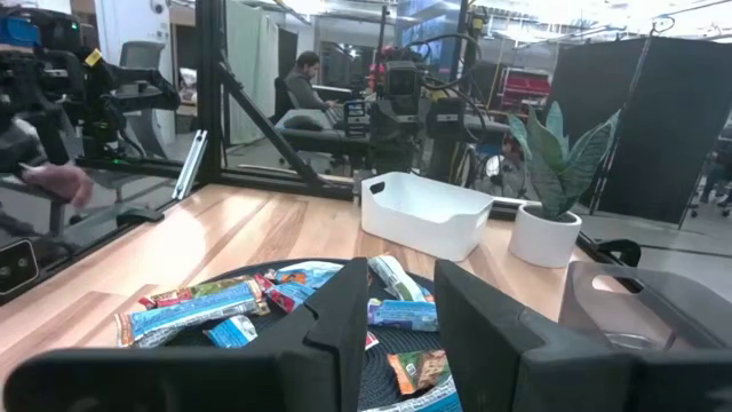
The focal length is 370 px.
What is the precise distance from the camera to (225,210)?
651mm

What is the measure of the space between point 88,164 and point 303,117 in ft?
1.974

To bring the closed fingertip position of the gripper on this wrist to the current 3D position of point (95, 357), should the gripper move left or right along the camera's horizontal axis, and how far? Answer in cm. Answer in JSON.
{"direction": "left", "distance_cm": 3.6}

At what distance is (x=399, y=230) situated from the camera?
586 mm

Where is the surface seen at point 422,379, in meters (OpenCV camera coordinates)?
(0.046, 0.142, 0.305)

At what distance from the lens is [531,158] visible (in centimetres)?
56.3

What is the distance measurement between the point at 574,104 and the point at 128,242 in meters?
4.119

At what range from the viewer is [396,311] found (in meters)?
0.386

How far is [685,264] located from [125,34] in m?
5.255

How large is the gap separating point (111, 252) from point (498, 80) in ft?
13.413

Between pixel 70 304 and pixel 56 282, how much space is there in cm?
5.7

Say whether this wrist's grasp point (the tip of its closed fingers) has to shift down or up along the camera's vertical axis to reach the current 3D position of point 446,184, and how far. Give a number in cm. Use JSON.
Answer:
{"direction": "up", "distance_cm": 6.0}

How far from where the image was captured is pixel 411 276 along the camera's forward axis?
48.9cm

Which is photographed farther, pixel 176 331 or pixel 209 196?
pixel 209 196

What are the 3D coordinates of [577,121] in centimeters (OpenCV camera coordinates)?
(208.8, -85.0, 365.1)

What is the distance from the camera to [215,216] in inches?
24.14

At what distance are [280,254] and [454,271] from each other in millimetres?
449

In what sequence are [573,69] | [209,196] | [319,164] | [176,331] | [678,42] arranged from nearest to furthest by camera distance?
[176,331] → [209,196] → [319,164] → [678,42] → [573,69]

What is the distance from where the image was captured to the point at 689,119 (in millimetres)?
3121

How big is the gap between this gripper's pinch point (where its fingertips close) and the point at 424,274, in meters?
0.408

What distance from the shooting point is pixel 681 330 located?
39.1cm

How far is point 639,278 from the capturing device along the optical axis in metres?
0.417

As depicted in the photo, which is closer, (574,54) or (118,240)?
(118,240)

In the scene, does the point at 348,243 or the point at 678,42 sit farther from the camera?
the point at 678,42

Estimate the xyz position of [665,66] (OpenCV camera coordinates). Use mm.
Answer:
(2502, -1178, 3074)

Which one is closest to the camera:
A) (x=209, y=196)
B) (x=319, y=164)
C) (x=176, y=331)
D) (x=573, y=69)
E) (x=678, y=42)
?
(x=176, y=331)

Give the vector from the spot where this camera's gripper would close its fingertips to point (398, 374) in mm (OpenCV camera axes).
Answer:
(16, 121, 199)
